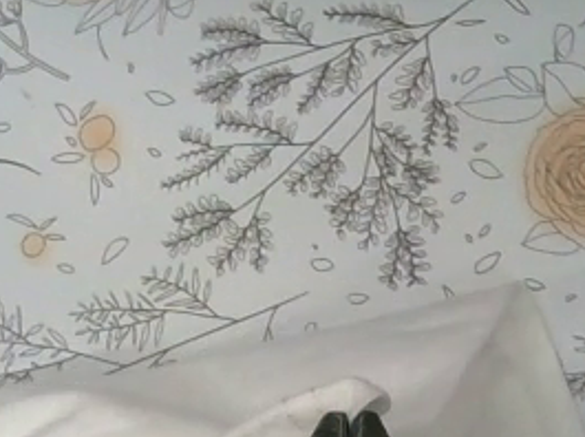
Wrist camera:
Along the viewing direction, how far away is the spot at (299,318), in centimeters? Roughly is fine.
26 centimeters

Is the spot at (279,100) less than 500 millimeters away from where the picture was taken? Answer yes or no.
yes

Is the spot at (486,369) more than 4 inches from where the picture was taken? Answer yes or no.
yes

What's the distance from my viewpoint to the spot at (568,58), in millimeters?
253 millimeters

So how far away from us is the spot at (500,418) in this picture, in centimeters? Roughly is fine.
23 centimeters

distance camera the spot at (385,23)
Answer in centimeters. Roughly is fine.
27 centimeters

